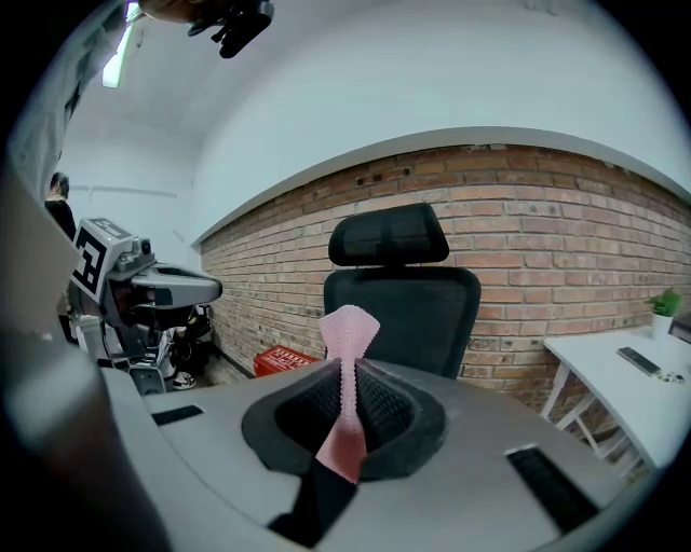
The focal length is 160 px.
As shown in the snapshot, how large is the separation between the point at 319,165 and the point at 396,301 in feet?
2.065

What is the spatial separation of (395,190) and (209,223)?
159.1cm

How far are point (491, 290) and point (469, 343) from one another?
212mm

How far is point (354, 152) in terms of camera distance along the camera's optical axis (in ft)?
1.764

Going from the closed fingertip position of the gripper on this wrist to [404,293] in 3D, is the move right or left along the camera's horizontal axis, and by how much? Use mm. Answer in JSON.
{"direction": "right", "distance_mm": 187}

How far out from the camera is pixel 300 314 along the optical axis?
87.0 cm

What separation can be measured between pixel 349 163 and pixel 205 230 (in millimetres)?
1552

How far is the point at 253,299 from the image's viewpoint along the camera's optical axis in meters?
1.103

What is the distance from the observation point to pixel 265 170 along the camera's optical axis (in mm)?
766

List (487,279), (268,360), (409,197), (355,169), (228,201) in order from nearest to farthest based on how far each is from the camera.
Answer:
(487,279)
(409,197)
(355,169)
(268,360)
(228,201)

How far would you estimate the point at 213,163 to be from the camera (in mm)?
1234

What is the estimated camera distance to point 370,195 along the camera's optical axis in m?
0.651

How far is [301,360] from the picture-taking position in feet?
2.586

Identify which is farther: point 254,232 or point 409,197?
point 254,232

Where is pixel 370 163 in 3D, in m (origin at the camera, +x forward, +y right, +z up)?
(0.639, 0.105, 0.506)

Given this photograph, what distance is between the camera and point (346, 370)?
0.324ft

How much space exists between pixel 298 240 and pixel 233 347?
4.604ft

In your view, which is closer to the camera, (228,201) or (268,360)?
(268,360)

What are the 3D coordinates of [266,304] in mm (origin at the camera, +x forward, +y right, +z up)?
(1023, -548, -192)

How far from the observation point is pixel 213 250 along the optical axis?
4.970 ft

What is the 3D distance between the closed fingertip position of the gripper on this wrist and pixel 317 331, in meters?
0.766

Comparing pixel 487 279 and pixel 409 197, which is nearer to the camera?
pixel 487 279

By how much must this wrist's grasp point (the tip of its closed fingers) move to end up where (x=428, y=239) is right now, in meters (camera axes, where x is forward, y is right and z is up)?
(0.286, 0.216, 0.148)

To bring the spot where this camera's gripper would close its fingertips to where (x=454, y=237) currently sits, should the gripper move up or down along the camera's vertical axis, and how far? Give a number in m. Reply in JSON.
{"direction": "up", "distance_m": 0.192}

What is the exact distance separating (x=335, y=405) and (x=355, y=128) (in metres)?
0.784

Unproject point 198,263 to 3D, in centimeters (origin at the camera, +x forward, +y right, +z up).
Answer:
(177.6, -205.6, 17.5)

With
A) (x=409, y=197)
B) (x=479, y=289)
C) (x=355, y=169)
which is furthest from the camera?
(x=355, y=169)
